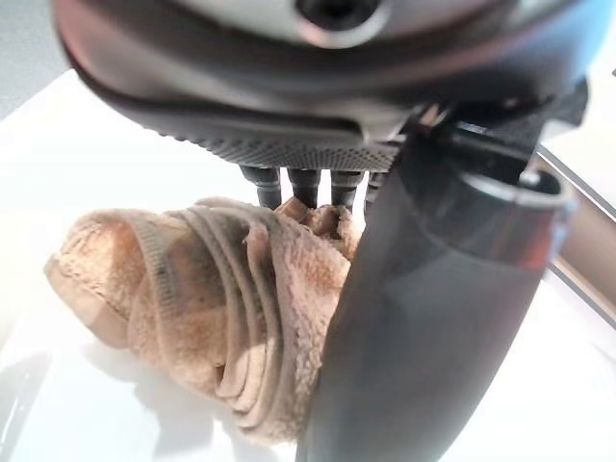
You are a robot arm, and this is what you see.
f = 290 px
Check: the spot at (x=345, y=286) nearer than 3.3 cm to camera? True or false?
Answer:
false
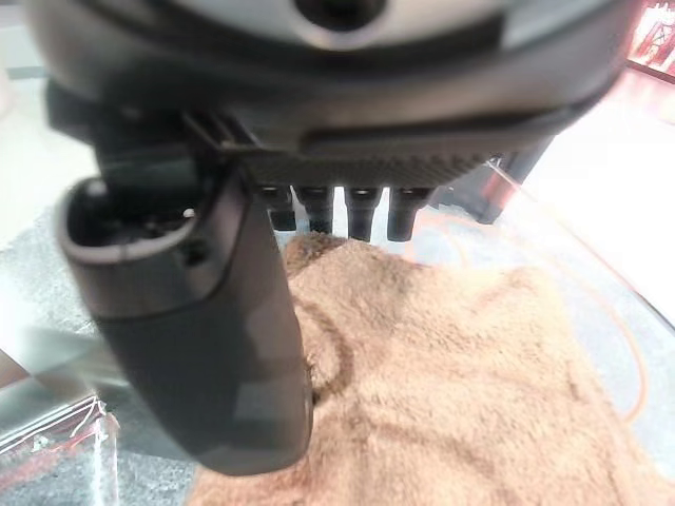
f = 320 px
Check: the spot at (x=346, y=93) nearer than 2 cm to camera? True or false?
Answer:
false
